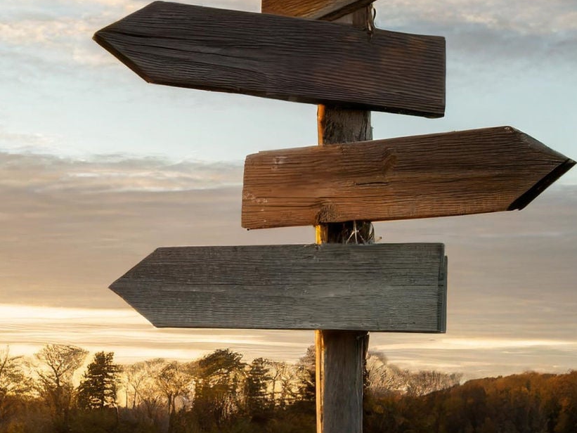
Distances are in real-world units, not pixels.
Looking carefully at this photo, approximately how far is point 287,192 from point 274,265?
350 millimetres

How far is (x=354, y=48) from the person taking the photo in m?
4.05

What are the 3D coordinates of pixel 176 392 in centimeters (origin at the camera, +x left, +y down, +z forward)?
(975, 1529, 7517)

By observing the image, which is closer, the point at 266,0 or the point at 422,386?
the point at 266,0

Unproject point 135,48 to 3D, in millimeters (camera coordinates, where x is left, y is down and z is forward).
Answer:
(671, -743, 3737)

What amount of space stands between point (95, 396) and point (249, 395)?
44.6ft

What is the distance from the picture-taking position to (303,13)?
13.8 feet

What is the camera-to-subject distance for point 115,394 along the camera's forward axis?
2974 inches

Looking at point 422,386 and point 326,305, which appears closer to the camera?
point 326,305

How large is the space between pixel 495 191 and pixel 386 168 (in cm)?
45

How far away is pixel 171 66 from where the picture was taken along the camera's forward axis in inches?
150

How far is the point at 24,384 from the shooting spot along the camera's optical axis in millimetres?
74430

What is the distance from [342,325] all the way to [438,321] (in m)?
0.39

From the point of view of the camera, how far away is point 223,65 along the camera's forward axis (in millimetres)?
3908

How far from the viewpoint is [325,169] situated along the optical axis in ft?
13.0

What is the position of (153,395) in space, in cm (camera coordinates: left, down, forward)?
(1182, 1564, 7532)

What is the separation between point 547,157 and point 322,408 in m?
1.49

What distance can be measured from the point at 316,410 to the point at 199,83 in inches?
64.0

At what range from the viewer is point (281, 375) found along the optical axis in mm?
73742

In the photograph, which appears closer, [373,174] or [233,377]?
[373,174]

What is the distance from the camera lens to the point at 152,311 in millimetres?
3940
